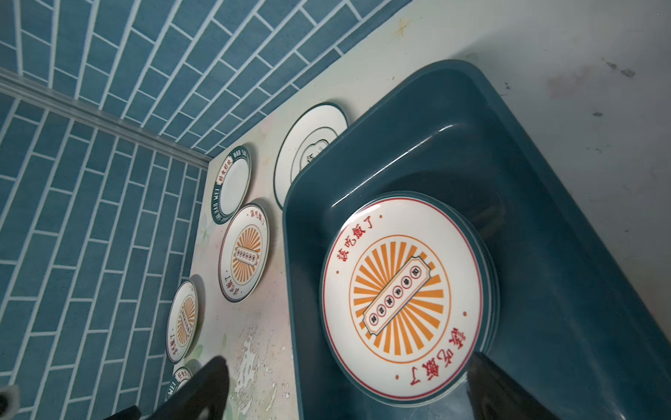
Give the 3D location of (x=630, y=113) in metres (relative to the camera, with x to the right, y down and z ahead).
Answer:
(0.223, -0.068, 0.184)

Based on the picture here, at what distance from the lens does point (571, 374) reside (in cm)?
16.3

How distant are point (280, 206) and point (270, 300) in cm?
15.3

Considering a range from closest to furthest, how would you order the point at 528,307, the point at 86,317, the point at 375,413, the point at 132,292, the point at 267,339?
the point at 528,307 → the point at 375,413 → the point at 267,339 → the point at 86,317 → the point at 132,292

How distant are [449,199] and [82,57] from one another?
714 millimetres

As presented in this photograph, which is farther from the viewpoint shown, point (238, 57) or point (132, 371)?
point (132, 371)

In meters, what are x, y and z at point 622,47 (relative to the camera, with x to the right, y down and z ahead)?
(0.230, -0.123, 0.199)

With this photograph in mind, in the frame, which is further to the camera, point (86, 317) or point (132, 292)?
point (132, 292)

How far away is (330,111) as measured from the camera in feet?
1.348

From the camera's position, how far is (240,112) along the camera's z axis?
638mm

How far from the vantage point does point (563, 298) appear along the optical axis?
177 mm

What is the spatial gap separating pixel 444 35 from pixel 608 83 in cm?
18.3

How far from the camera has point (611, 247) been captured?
0.171m

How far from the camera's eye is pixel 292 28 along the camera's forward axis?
1.464ft

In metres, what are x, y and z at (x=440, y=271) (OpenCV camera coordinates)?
(0.089, 0.049, 0.204)

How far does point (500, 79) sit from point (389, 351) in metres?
0.275

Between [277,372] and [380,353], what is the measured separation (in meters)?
0.217

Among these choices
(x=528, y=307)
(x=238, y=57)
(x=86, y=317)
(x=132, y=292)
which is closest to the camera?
(x=528, y=307)

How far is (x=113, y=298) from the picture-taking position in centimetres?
60.8

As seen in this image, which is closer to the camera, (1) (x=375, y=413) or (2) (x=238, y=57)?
(1) (x=375, y=413)

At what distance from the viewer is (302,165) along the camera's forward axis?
1.455ft

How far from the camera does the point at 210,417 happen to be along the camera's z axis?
7.9 cm

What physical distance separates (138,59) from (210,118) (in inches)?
6.76
